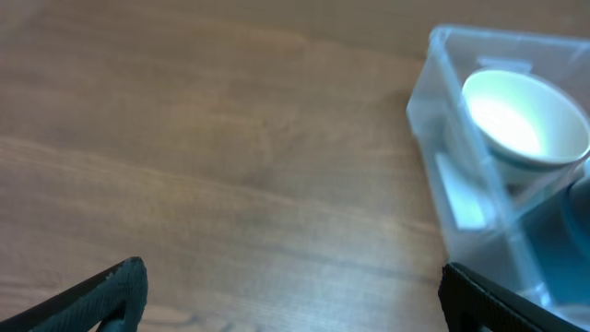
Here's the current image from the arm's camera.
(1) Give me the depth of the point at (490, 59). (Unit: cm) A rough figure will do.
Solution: approximately 46 cm
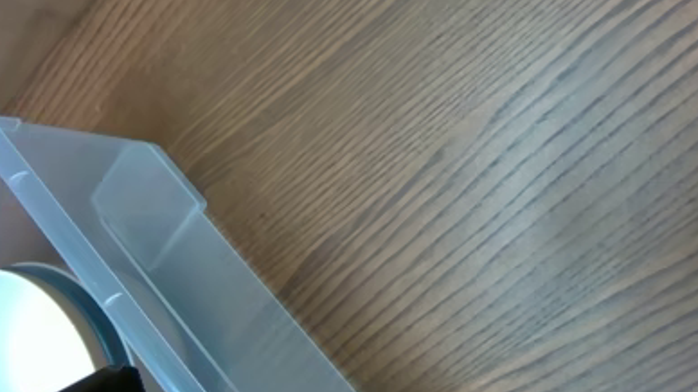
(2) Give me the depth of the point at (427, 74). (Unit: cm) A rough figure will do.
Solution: approximately 34 cm
